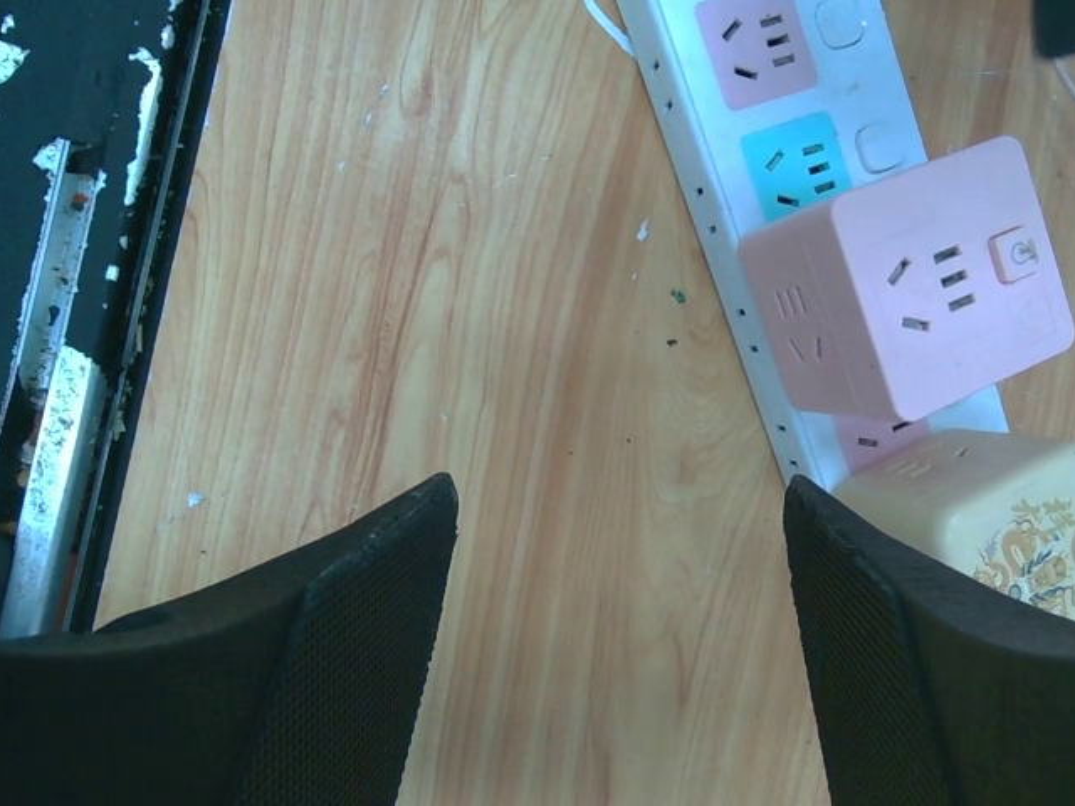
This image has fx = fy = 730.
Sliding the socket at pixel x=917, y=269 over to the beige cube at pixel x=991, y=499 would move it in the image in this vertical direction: down.
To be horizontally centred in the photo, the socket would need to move left.
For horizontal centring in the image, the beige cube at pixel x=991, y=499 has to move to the left.
